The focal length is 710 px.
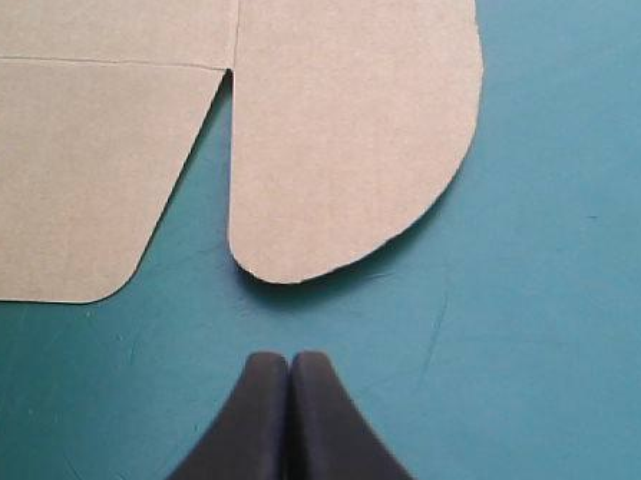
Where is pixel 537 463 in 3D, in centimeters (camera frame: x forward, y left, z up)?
(21.7, -6.4, -6.6)

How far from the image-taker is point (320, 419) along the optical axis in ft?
0.312

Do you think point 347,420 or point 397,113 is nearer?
point 347,420

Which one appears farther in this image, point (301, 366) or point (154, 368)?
point (154, 368)

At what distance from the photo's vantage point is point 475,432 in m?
0.219

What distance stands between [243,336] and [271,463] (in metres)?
0.135

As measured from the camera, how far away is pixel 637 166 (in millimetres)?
257

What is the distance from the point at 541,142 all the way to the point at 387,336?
3.68 inches

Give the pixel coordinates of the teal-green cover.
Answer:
[597,267]

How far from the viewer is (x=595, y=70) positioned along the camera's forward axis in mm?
273

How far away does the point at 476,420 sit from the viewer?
22.1 cm

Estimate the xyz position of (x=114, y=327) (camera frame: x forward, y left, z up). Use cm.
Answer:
(21.7, 6.4, -2.7)

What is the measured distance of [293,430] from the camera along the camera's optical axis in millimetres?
100

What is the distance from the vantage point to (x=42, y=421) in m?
0.205

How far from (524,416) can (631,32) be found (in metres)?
0.157

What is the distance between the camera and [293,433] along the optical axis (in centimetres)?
10.0

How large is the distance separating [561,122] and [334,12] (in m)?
0.093
